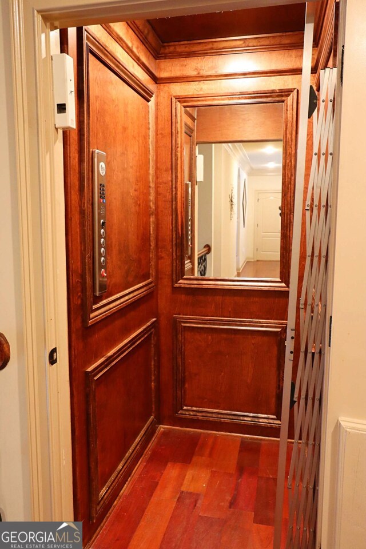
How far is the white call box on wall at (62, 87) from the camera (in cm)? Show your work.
Opposite edges: (62, 53), (66, 129)
Actual size: about 25.0 cm
Apparent size = sqrt((66 - 62)^2 + (129 - 53)^2) = 76 px
Focal length: about 430 px
Depth = focal length * actual size / apparent size = 430 * 25.0 / 76 = 141.4 cm
